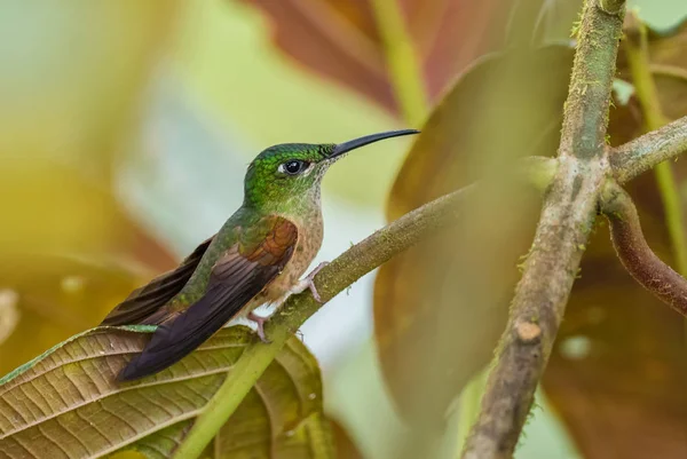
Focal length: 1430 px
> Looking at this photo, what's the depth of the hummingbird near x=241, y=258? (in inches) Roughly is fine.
The hummingbird near x=241, y=258 sits about 17 inches away.
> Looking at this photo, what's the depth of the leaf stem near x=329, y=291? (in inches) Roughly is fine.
The leaf stem near x=329, y=291 sits about 13 inches away.
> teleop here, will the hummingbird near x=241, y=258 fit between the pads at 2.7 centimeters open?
nope
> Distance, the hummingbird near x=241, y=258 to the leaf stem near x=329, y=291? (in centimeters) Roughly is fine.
Somewhere around 9 centimeters.
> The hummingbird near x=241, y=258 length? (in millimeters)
Somewhere around 114 millimeters.
